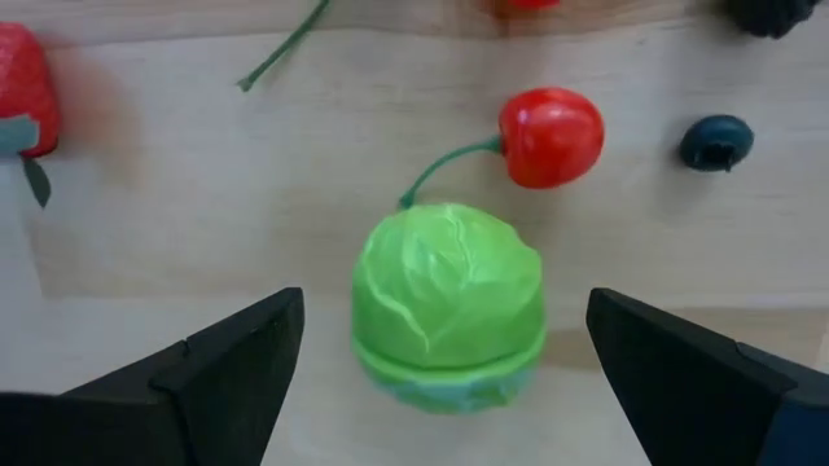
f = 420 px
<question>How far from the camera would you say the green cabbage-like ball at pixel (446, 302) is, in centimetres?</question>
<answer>9.0 centimetres</answer>
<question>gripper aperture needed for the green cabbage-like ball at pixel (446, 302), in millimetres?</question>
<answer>45 millimetres</answer>
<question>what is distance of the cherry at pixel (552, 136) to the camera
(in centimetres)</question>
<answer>9.9 centimetres</answer>
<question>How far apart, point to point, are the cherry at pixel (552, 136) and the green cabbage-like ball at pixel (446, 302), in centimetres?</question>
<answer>4.6 centimetres</answer>
